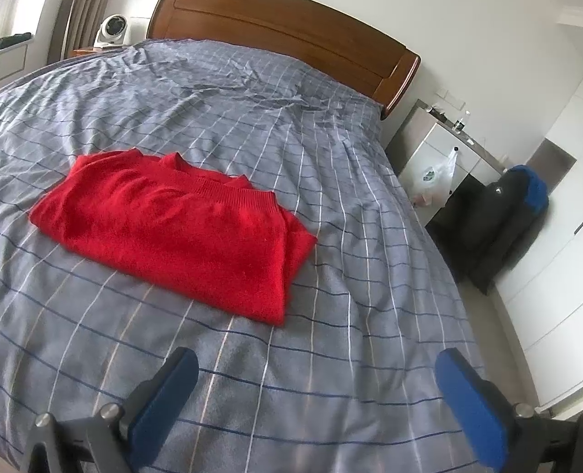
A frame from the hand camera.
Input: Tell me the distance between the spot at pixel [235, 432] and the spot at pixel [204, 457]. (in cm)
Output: 3.9
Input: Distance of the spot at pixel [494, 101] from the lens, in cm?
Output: 158.6
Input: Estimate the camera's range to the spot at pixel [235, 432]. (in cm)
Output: 20.5
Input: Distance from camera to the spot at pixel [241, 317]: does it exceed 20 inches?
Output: No.
